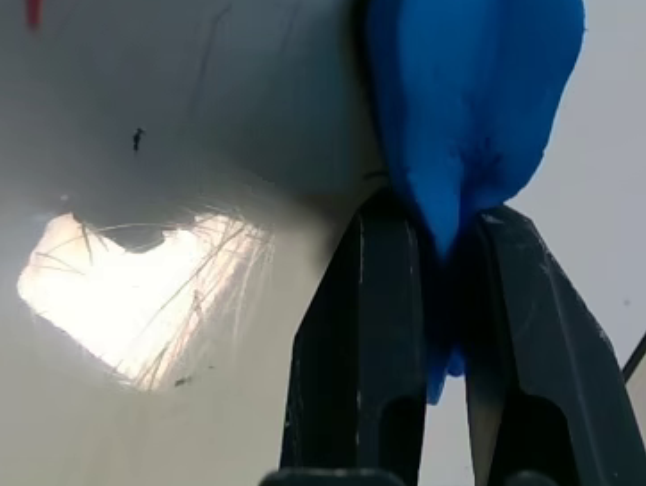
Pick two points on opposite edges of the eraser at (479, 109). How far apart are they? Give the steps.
True size ≈ 3.0 cm
Edge pixels: (373, 115), (557, 106)
Size in pixels = √((557 - 373)² + (115 - 106)²) = 184 px
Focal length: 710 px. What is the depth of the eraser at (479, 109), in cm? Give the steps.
Depth = focal length × true size / size in pixels = 710 × 3.0 / 184 = 11.6 cm
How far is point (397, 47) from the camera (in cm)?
10.5
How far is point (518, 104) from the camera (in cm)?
11.3
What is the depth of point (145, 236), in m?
0.119
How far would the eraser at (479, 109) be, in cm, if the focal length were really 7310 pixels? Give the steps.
Depth = focal length × true size / size in pixels = 7310 × 3.0 / 184 = 119.2 cm
